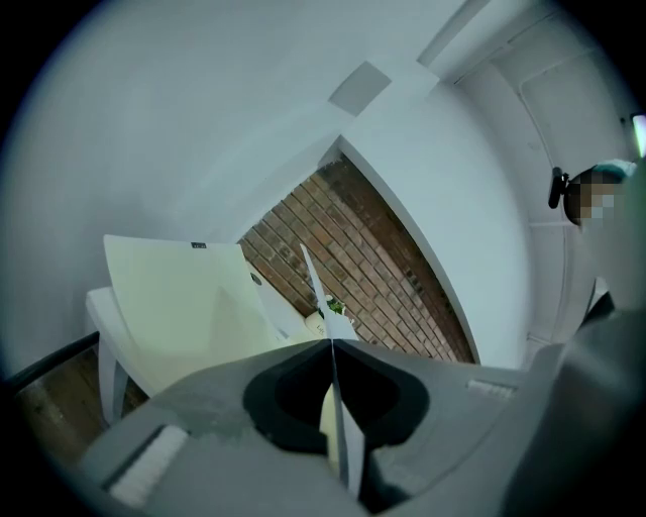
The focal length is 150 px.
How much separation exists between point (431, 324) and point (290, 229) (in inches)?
40.77

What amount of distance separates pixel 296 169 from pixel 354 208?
32.4cm

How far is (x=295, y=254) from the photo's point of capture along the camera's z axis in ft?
2.215

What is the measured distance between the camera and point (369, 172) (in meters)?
0.596

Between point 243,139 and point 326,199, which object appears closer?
point 243,139

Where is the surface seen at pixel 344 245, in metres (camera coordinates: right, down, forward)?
(0.084, -0.076, 0.713)

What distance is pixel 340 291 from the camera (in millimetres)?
724

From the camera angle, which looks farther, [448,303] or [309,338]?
[448,303]

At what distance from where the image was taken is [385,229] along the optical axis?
74.3 cm

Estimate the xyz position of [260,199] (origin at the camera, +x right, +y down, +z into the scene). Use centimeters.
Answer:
(-25.5, -24.2, 53.8)

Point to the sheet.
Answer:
(338,425)

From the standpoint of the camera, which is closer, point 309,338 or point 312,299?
point 309,338

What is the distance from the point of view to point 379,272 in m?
0.753

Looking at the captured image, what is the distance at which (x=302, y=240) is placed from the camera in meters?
0.677

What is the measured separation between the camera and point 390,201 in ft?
2.123

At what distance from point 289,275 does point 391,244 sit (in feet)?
1.746

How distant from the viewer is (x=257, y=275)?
2.019 feet

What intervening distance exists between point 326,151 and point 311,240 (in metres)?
0.411
